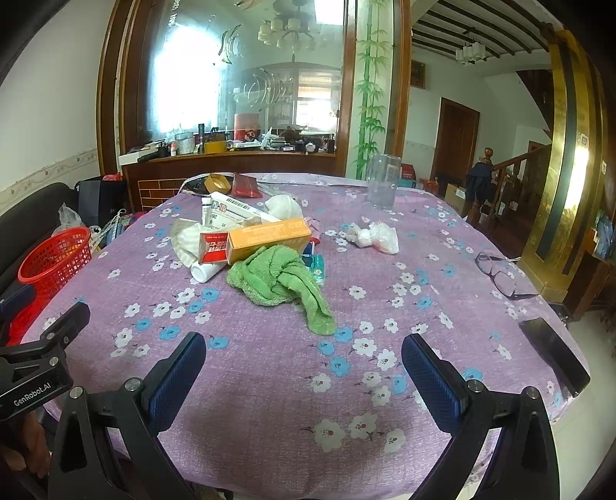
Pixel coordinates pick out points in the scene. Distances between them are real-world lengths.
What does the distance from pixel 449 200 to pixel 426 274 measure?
11.964 ft

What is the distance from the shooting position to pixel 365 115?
94.6cm

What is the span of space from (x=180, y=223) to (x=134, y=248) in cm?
19.3

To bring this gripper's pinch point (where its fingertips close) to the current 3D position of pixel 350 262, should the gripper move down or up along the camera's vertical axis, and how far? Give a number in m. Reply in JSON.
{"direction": "up", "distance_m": 0.041}

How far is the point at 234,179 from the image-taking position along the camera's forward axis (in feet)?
2.12

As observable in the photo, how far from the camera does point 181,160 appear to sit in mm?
942

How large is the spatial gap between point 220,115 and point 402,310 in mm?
1224

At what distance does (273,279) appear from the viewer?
0.812 ft

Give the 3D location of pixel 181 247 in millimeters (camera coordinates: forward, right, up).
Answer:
(274, -156, 24)

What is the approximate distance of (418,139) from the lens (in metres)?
3.63

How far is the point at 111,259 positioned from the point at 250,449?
389 millimetres

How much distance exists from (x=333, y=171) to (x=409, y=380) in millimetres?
947

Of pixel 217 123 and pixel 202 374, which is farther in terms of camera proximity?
pixel 217 123

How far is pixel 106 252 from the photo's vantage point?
33.1 cm

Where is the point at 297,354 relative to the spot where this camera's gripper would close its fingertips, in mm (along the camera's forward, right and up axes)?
(85, -7, -48)

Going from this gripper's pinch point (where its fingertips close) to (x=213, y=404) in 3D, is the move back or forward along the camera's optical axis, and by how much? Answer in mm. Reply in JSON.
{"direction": "forward", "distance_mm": 27}

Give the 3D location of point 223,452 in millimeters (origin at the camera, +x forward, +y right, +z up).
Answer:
(121, -57, -133)

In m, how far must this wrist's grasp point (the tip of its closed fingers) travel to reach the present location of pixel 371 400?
0.10

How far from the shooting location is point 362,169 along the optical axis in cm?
109.8

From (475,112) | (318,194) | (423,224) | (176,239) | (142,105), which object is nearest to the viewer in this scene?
(176,239)

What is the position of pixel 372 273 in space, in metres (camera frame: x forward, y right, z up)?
(0.340, 0.101, -0.011)

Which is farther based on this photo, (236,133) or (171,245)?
(236,133)

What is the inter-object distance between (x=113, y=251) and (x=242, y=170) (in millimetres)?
736

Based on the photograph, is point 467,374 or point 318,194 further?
point 318,194

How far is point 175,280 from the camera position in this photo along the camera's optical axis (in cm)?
29.4

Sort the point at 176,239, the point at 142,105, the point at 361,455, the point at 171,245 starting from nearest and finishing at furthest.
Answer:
the point at 361,455 → the point at 176,239 → the point at 171,245 → the point at 142,105

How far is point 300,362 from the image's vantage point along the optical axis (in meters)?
0.20
